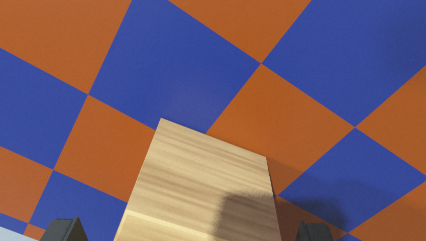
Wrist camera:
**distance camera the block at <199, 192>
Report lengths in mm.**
Somewhere near 98 millimetres.

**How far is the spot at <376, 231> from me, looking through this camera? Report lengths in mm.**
About 159 millimetres from the camera.

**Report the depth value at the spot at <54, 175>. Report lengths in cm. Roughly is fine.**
About 15 centimetres from the camera.

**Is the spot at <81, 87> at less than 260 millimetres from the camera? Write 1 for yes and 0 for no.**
1

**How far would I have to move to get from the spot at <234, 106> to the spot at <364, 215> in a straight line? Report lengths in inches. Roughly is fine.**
4 inches

